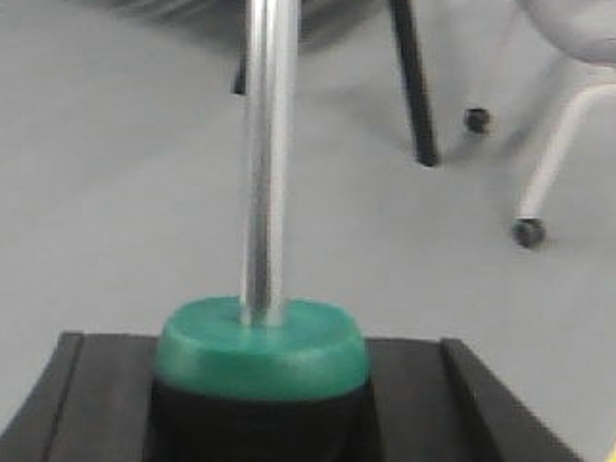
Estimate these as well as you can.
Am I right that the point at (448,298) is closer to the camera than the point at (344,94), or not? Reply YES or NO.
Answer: YES
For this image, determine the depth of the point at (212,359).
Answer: 10 cm from the camera.
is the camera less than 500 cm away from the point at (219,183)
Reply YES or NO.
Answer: YES
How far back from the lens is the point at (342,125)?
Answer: Maybe 229 cm.
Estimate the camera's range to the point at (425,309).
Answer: Looks like 178 cm.
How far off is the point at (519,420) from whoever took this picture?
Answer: Its depth is about 10 cm.
